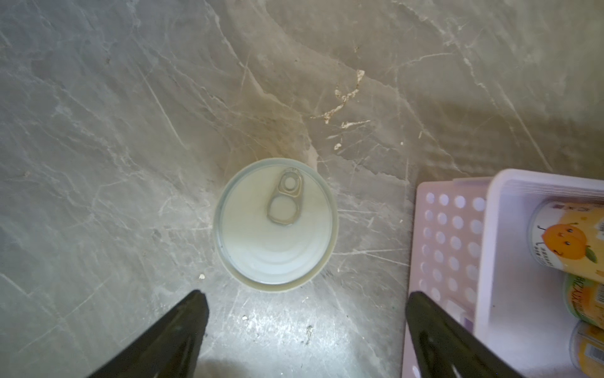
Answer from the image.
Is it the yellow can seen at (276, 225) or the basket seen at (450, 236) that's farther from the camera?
Looks like the basket.
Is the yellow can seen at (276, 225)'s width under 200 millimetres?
Yes
